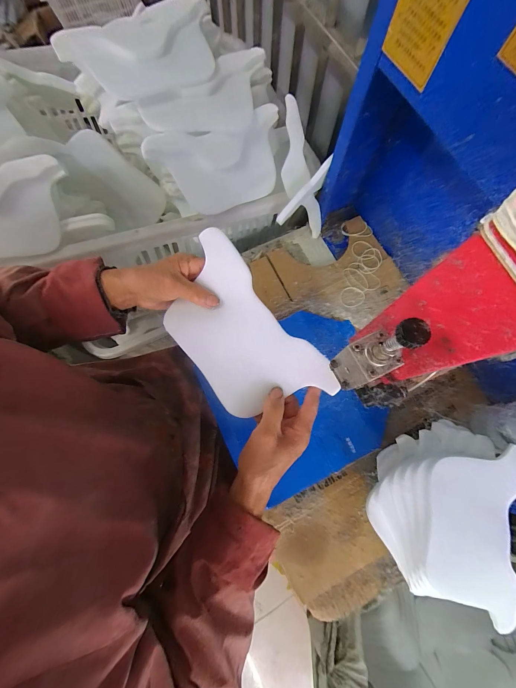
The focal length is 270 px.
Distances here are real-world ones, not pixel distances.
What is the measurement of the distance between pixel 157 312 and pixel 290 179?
545mm

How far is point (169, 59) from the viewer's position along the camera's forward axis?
46.0 centimetres

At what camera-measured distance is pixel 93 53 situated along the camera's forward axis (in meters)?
0.44

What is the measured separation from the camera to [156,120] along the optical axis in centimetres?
44.8

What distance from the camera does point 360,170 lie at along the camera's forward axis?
54.5 centimetres

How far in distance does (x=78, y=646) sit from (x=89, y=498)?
9.7cm

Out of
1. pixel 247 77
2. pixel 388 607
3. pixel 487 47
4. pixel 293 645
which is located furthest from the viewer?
pixel 293 645

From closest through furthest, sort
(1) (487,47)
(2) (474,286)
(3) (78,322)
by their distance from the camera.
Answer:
(2) (474,286), (1) (487,47), (3) (78,322)

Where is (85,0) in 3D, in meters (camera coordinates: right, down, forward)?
(-0.682, -1.354, 1.071)

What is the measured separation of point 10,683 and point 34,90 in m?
0.93

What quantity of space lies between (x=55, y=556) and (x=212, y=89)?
0.66m

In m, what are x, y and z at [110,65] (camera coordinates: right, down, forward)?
(-0.240, -0.453, 0.442)

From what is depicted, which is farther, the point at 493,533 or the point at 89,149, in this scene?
the point at 89,149

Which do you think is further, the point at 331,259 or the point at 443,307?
the point at 331,259

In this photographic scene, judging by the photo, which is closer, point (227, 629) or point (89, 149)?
point (227, 629)

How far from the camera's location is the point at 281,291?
0.58 metres

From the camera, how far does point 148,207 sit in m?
0.62

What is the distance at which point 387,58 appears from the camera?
32.4cm

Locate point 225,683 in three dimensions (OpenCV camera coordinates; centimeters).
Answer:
(-3.1, 31.9, 25.5)

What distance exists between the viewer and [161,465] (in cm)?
39.4

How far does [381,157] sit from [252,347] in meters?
0.46

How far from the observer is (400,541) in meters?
0.40

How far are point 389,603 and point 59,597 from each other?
65.7 centimetres
